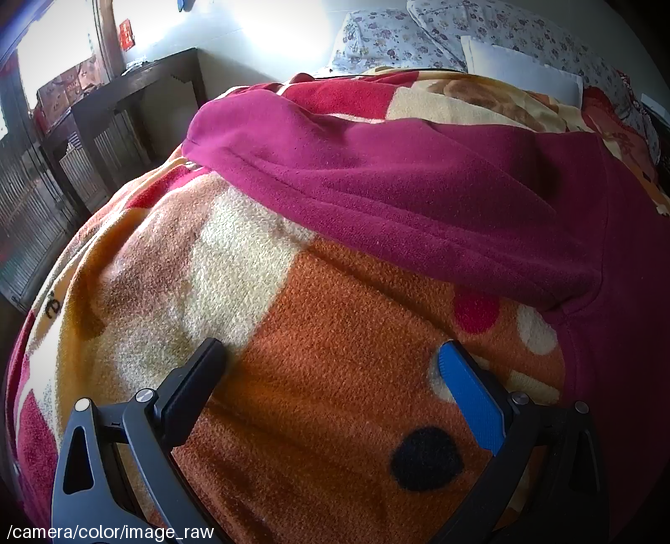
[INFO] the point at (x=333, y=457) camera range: 0.081 m
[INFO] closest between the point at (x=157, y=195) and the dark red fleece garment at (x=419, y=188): The dark red fleece garment at (x=419, y=188)
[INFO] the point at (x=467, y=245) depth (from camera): 0.100 m
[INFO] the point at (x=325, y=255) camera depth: 0.119 m
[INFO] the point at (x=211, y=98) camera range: 1.150 m
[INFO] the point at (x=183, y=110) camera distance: 1.202 m
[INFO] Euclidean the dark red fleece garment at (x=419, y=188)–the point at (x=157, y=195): 0.211 m
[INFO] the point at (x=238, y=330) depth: 0.104 m
